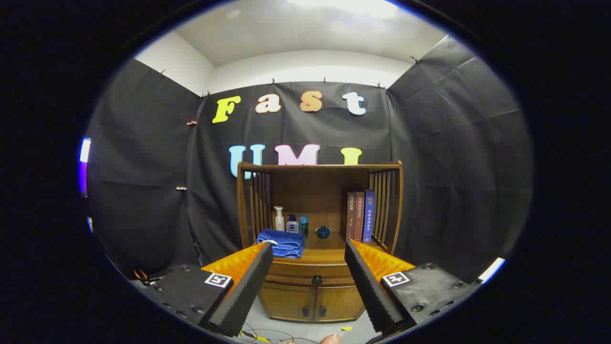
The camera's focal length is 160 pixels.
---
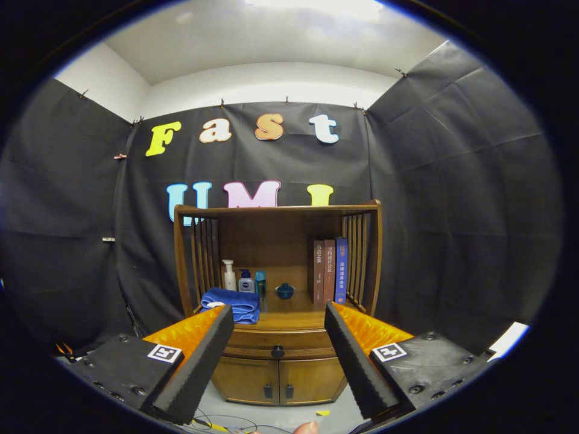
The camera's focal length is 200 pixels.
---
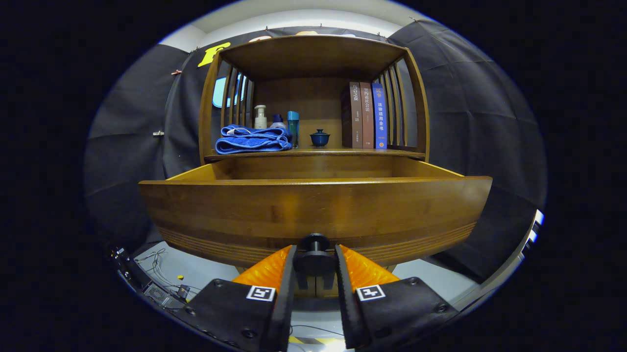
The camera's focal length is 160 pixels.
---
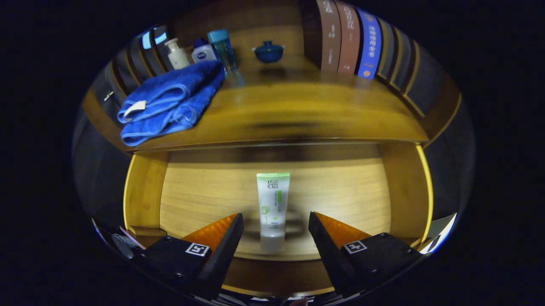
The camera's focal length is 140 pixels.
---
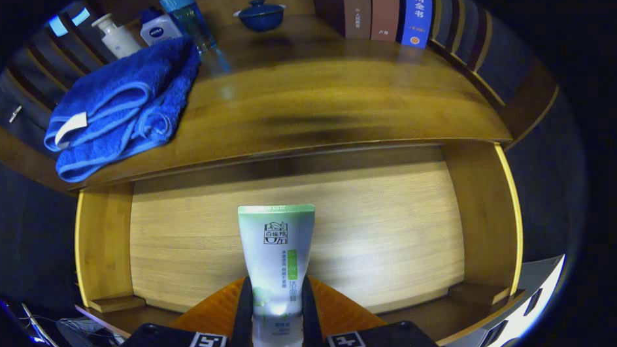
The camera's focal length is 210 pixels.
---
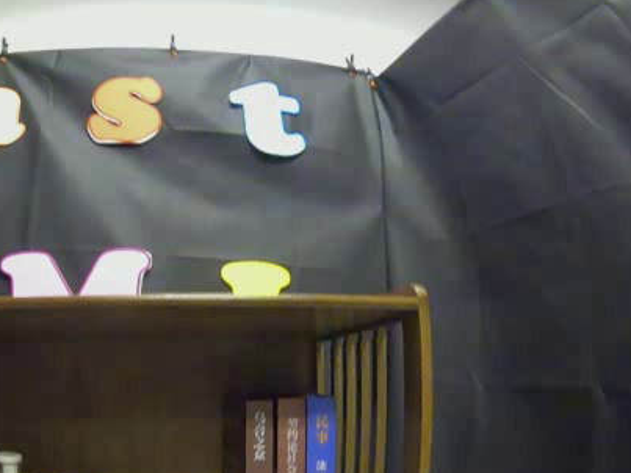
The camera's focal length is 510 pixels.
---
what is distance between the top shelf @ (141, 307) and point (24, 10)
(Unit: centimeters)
150 centimeters
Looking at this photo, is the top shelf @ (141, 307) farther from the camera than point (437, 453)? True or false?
false
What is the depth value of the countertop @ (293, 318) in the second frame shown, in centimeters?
52 centimeters
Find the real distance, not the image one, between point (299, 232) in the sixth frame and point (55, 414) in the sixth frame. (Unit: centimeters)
73 centimeters
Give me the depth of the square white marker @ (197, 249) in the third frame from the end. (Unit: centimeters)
6 centimeters
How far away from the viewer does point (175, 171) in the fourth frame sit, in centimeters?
26 centimeters
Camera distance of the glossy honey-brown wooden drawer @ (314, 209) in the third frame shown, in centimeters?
14 centimeters
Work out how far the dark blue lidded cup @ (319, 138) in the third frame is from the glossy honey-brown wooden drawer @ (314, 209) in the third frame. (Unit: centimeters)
44 centimeters
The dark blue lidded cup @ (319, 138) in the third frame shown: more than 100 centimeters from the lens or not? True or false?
false
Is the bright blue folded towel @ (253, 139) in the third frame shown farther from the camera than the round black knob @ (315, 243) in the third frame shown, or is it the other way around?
the bright blue folded towel
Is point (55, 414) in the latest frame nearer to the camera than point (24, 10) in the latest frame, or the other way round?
point (55, 414) in the latest frame
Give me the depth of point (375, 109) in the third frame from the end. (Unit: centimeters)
15 centimeters
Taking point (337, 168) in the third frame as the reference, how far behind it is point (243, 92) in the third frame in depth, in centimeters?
9 centimeters
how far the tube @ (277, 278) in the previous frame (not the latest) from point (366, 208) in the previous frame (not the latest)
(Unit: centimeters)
16 centimeters
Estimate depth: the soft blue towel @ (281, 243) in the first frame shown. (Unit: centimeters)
53 centimeters
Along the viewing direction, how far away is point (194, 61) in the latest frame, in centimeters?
134 centimeters
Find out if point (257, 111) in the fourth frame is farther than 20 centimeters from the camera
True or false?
false
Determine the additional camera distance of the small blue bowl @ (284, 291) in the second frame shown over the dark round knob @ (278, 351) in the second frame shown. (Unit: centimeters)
27 centimeters
